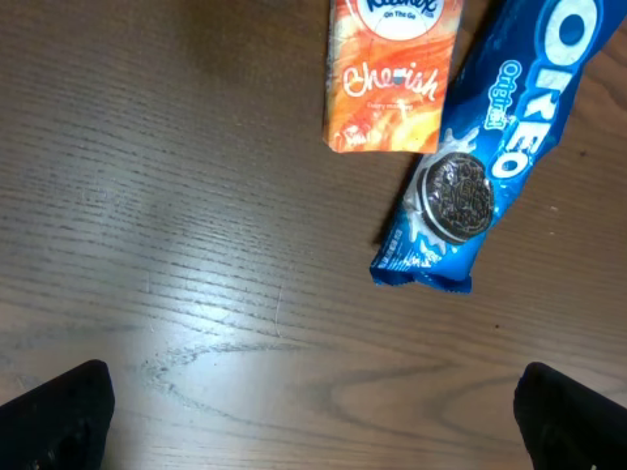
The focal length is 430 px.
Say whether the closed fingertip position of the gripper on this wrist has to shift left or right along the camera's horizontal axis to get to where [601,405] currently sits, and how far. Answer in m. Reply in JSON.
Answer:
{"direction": "right", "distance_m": 0.050}

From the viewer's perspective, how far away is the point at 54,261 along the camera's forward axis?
214mm

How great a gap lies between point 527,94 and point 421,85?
0.050 m

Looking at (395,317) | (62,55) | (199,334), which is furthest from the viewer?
(395,317)

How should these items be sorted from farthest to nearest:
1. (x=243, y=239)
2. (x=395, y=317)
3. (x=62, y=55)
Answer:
(x=395, y=317)
(x=243, y=239)
(x=62, y=55)

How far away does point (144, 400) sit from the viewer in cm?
26.5

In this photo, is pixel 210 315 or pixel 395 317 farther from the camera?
pixel 395 317

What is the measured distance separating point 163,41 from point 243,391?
0.693 feet

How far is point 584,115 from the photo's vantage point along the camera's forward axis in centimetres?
24.1

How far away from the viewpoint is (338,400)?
301 millimetres

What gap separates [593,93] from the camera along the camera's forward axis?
236 millimetres

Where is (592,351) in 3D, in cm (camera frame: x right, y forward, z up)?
(22.3, 33.8, -9.4)

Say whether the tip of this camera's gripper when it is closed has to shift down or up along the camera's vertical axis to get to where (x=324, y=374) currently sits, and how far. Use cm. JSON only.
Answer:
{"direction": "down", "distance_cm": 6.0}

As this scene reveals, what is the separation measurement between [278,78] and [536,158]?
0.425ft

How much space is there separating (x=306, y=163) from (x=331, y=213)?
0.032m

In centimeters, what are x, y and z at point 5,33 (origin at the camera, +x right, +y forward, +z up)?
(-12.4, 16.9, 8.2)

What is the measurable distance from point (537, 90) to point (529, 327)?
0.188 m

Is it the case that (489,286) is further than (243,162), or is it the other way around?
(489,286)

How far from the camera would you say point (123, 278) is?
22.6cm

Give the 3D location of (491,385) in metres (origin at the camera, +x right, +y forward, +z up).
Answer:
(0.139, 0.330, -0.118)

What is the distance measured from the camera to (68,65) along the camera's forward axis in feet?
0.584

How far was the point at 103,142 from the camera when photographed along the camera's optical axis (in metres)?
0.195

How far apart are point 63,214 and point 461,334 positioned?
0.257 metres

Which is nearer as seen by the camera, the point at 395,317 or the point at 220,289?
the point at 220,289

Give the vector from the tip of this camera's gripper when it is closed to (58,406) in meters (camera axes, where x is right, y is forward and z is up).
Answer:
(-0.047, -0.015, 0.001)

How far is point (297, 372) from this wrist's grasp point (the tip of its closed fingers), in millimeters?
195

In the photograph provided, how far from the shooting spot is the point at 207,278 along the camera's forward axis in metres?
0.237
